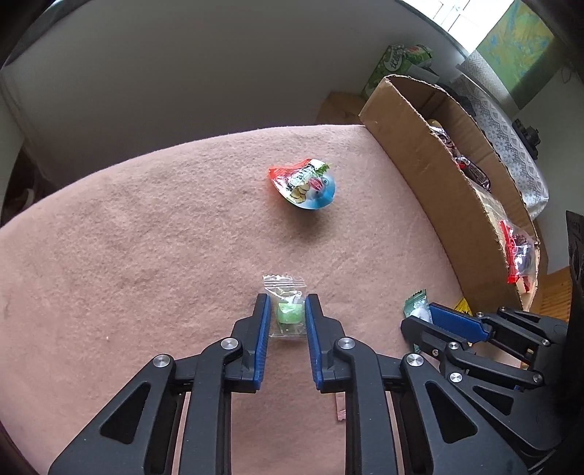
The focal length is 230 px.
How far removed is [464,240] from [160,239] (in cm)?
22.8

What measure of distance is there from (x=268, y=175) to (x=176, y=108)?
0.543 meters

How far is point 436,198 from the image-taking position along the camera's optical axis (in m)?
0.161

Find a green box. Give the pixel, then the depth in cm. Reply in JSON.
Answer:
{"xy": [400, 68], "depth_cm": 47.8}

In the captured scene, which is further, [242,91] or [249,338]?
[242,91]

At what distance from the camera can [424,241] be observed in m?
0.171

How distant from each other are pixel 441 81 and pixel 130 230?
1150 millimetres

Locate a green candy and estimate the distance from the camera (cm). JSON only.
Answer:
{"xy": [289, 313], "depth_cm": 11.5}

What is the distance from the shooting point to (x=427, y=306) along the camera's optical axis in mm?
139

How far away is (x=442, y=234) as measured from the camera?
170 millimetres

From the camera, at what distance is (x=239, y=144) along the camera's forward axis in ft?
0.517

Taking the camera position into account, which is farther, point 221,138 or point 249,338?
point 221,138

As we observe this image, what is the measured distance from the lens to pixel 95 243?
108 millimetres

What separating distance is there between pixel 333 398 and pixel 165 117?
0.692 m

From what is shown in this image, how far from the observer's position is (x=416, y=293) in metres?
0.147

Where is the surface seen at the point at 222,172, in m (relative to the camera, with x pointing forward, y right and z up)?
(0.146, -0.045, 0.049)

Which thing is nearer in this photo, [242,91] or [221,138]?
[221,138]

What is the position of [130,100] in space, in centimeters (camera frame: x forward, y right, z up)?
(37.3, -39.5, 35.7)

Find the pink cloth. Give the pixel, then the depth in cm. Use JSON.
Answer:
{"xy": [145, 238], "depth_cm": 11.9}

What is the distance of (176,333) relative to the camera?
0.107m
